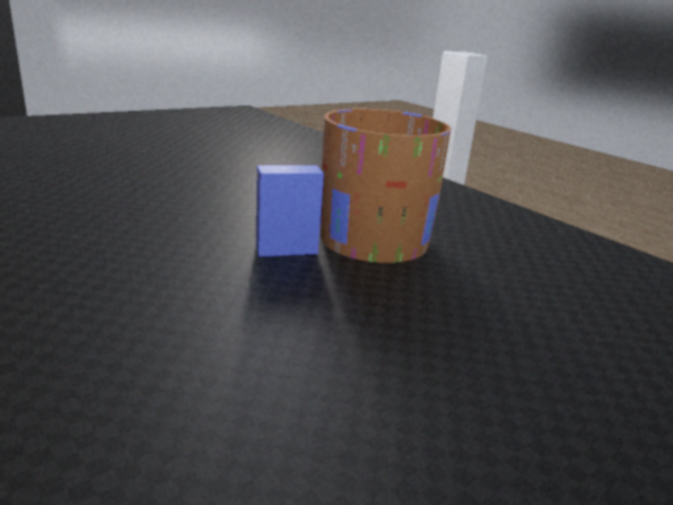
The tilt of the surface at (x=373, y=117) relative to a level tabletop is 89 degrees.
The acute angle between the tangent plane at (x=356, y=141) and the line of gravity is 0 degrees.
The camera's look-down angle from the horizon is 25 degrees.
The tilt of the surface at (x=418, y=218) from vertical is 3 degrees.
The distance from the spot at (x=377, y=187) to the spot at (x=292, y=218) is 90 millimetres.
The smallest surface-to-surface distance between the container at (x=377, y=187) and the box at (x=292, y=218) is 10 millimetres.
